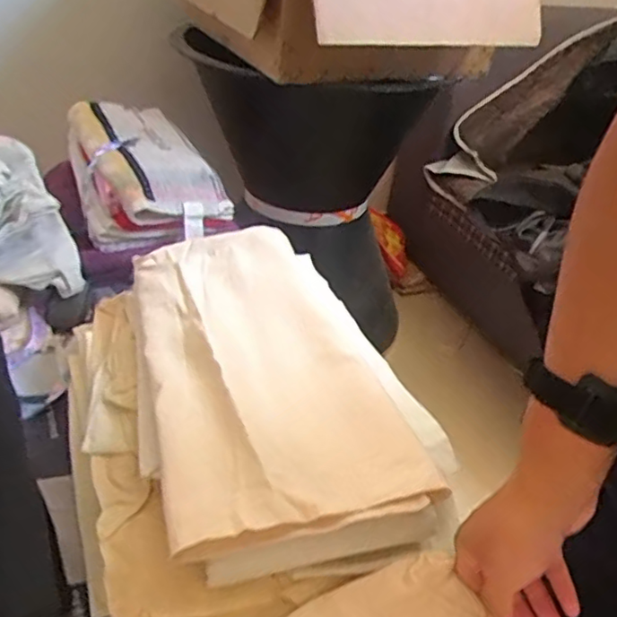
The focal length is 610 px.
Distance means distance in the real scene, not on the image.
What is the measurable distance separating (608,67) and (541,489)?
59.19 inches

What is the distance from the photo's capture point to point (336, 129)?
1.463 meters

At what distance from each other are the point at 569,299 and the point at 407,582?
0.840 ft

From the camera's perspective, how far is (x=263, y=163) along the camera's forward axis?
1392 mm

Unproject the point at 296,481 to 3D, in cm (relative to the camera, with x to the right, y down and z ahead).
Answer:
(-0.9, 13.5, 47.4)

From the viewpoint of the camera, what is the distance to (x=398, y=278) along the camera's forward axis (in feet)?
5.764

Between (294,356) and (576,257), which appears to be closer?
(576,257)

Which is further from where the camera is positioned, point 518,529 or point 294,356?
point 294,356

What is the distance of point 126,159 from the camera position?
2.793ft

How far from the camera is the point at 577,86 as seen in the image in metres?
1.531

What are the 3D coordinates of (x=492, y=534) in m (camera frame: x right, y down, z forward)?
(0.122, 0.149, 0.401)

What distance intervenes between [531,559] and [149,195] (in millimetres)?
651

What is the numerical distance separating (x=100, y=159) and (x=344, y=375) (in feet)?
1.645

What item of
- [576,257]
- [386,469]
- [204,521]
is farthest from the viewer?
[386,469]

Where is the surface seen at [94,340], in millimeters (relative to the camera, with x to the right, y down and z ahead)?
(-227, 34, 642)

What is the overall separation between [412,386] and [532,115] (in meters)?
0.796

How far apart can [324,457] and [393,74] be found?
80.2 centimetres

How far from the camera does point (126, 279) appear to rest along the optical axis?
2.802 ft

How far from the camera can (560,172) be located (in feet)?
4.798

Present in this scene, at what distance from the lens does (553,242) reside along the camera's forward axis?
131.1 cm

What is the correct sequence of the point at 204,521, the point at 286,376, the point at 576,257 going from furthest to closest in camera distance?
1. the point at 286,376
2. the point at 204,521
3. the point at 576,257

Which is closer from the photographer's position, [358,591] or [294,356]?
[358,591]

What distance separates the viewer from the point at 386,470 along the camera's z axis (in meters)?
0.489
